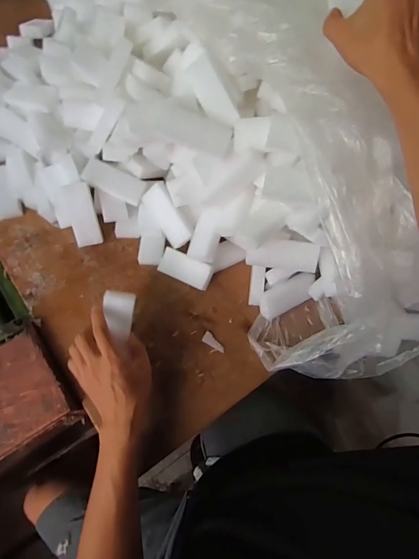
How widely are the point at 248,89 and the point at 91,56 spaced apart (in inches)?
9.60

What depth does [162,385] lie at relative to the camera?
51.0 centimetres

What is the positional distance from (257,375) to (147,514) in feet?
1.006

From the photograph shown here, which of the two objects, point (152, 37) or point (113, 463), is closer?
point (113, 463)

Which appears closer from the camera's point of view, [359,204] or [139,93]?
[359,204]

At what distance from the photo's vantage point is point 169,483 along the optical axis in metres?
1.181

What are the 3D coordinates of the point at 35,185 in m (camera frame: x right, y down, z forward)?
(-0.297, -0.160, 0.598)

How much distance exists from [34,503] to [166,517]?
0.819ft

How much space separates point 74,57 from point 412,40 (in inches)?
18.05

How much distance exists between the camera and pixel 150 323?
1.821 ft

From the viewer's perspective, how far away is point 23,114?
59.3 centimetres

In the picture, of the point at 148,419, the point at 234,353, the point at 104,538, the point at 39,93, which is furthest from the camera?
the point at 39,93

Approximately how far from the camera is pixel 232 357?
21.37 inches

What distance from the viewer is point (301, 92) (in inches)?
16.11

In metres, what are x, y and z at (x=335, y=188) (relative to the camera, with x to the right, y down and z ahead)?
(0.147, -0.105, 0.404)

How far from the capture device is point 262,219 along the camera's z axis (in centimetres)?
47.3

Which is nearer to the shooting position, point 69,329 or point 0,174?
point 69,329

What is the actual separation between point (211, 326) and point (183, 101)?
1.098ft

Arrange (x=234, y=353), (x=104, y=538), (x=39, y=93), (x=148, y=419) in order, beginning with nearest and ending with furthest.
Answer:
(x=104, y=538)
(x=148, y=419)
(x=234, y=353)
(x=39, y=93)

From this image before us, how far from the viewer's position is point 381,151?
412 millimetres

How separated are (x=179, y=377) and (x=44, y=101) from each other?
51.5 centimetres

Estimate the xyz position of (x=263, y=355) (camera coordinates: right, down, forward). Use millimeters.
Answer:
(84, 118, 530)

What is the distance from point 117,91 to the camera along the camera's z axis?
1.717 ft
